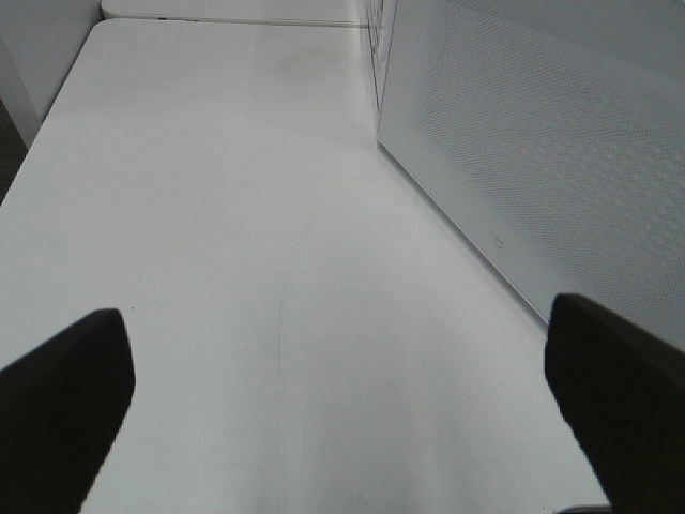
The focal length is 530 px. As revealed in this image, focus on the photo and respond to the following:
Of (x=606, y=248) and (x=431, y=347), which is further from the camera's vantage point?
(x=431, y=347)

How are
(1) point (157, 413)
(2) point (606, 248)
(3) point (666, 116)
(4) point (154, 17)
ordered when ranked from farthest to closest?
(4) point (154, 17), (1) point (157, 413), (2) point (606, 248), (3) point (666, 116)

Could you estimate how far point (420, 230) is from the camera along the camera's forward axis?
47.1cm

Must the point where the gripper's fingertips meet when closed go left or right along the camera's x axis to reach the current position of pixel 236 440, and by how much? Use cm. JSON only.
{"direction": "left", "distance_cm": 6.8}

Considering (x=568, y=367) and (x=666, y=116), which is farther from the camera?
(x=666, y=116)

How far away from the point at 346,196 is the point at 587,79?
242mm

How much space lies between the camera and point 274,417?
1.168 ft

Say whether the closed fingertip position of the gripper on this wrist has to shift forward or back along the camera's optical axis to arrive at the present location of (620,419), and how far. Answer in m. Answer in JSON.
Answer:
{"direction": "back", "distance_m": 0.023}

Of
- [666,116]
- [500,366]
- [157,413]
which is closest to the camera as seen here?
[666,116]

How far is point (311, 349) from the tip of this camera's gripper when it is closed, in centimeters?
27.6

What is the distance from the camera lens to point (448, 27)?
15.15 inches

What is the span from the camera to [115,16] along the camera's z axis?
27.17 inches

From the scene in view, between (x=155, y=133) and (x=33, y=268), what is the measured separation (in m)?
0.18

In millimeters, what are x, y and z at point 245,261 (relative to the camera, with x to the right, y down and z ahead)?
(-79, 24, 440)

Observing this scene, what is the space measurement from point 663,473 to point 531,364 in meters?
0.32

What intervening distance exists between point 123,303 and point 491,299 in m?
0.29

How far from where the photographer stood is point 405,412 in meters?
0.36

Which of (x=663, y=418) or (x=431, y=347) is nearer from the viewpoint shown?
(x=663, y=418)

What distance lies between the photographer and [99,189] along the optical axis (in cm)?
48.8

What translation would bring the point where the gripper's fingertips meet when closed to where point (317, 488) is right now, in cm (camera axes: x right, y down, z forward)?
(-1.4, 12.6, 20.7)

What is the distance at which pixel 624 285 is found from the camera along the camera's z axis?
0.33 meters

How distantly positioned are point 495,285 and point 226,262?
8.77 inches

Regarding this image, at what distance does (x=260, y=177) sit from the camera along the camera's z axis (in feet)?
1.66

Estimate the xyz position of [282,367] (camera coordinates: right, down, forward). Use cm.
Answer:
(-4.2, 9.6, 37.9)

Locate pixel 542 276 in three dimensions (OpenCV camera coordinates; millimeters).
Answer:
(149, 32, 394)

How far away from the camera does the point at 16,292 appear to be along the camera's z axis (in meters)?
0.41

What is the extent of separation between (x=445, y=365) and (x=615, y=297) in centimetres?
12.3
